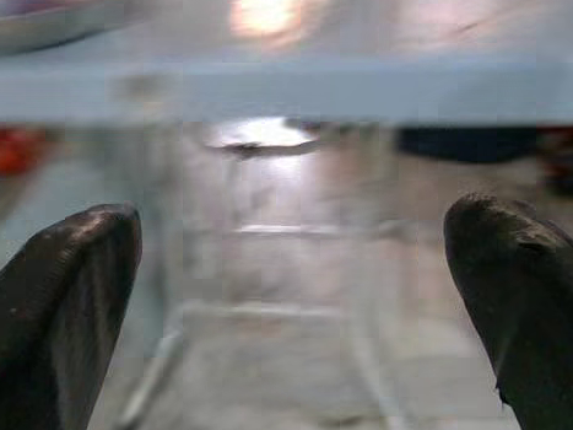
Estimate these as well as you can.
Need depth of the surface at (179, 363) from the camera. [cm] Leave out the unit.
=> 102
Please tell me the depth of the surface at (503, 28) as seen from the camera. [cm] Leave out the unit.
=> 37
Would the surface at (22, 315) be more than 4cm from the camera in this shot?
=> yep
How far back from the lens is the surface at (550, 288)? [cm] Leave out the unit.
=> 7
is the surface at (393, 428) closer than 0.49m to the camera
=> nope
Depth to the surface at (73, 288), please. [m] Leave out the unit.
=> 0.07
